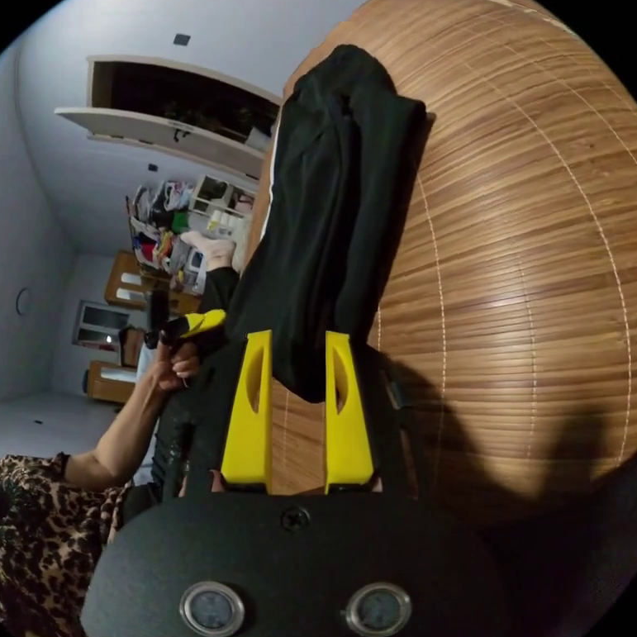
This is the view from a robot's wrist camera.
**Question:** Of the surface at (146,230) and the surface at (439,444), which one is farther from the camera?
**Answer:** surface at (146,230)

**Question:** I'd like the distance from the camera to the surface at (396,221). In centimeters, please. Digits only.
**Answer:** 19.8

**Question:** distance camera the surface at (178,158)
In centimeters, please. Digits only.
**Answer:** 181.7

